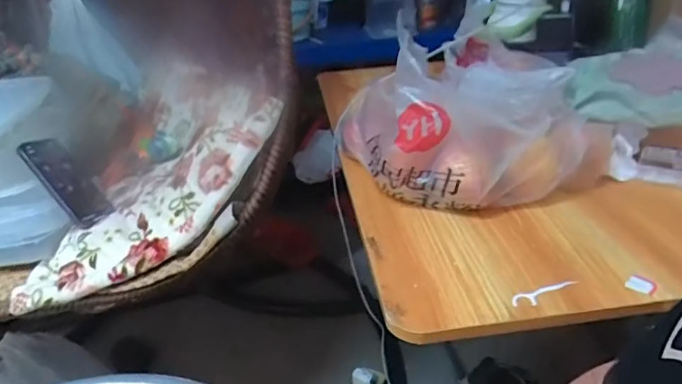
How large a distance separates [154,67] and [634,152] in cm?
113.4

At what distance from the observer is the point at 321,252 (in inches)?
65.98

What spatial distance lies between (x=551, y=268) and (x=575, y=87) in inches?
10.27

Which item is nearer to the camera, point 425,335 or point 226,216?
point 425,335

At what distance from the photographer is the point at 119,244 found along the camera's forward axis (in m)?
0.739

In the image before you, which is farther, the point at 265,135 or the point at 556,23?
the point at 556,23

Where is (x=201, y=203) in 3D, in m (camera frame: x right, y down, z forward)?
(-0.201, 0.016, 0.727)

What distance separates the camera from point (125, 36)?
1.312 m

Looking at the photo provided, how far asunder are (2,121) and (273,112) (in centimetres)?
47.1

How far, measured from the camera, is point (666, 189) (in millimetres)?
638

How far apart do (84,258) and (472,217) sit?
0.549 meters

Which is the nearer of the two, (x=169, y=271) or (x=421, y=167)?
(x=421, y=167)

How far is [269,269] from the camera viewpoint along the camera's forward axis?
167.6 cm

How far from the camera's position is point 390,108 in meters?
0.697

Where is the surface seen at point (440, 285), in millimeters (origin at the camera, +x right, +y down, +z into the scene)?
(99, 93, 505)

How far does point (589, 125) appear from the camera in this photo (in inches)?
25.58

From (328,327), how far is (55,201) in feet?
2.861

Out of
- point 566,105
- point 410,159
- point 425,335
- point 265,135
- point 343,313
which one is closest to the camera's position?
point 425,335

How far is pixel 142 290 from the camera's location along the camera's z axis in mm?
726

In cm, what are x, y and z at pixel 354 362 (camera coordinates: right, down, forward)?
(3.9, 49.4, 146.2)

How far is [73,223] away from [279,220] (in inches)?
35.54

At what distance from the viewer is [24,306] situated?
0.699m

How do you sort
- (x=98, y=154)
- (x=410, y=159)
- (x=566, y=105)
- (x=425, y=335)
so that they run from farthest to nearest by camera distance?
(x=98, y=154) → (x=566, y=105) → (x=410, y=159) → (x=425, y=335)
